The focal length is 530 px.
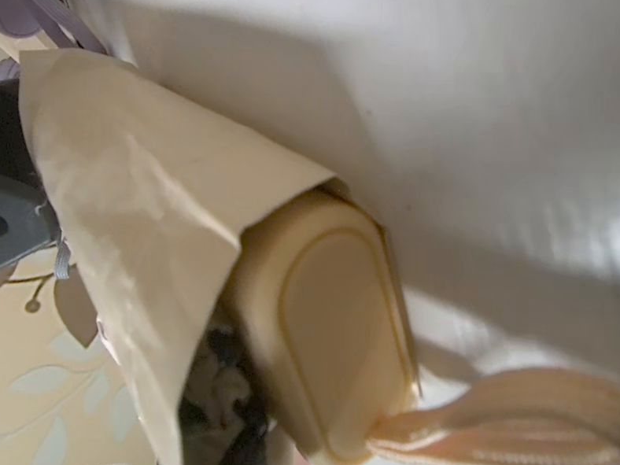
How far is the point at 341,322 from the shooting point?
0.093 metres

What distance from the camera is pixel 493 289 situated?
0.076 meters

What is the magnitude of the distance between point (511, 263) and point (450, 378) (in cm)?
3.7

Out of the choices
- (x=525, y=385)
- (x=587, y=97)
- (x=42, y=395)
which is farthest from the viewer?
(x=42, y=395)

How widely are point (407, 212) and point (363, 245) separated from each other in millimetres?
11

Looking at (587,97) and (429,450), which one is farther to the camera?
(429,450)

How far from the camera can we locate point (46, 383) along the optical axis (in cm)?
84.3

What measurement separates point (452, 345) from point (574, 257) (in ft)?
0.123

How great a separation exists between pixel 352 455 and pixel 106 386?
2.844 feet

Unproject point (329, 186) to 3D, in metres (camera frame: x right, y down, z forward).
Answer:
(0.004, -0.008, 0.097)

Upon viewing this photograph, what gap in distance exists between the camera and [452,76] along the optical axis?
58 mm

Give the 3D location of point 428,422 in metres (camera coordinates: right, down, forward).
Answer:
(0.020, 0.028, 0.089)

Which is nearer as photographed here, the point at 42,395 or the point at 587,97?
the point at 587,97

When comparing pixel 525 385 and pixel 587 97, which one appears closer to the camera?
pixel 587 97

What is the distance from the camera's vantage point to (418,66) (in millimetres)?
61

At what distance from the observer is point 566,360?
7.0 centimetres

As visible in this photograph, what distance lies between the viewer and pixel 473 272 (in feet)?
0.254

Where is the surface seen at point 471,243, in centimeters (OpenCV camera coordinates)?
(2.3, 0.1, 7.4)

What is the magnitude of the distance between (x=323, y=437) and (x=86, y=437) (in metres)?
0.897

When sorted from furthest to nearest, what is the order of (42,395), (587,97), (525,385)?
(42,395)
(525,385)
(587,97)

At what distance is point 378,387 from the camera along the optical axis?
3.96 inches

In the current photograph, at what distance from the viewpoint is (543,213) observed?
6.0cm
